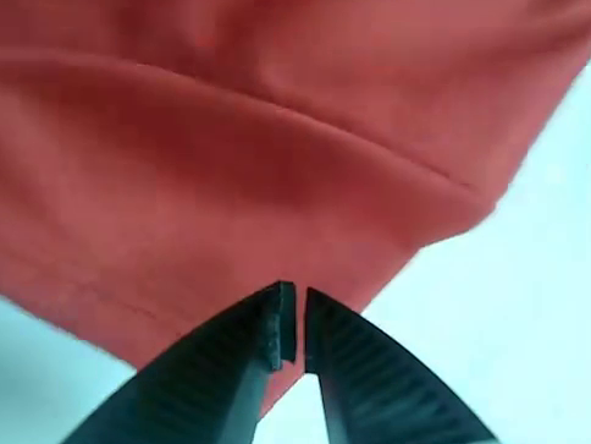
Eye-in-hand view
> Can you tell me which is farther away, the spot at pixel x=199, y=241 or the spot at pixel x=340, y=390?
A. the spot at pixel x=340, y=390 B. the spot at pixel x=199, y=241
B
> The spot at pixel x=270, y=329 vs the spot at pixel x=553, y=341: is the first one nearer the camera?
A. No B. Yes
B
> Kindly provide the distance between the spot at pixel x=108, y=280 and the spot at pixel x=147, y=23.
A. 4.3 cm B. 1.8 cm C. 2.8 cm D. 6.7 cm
D
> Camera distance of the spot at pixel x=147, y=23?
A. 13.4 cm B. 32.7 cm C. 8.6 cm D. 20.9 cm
A
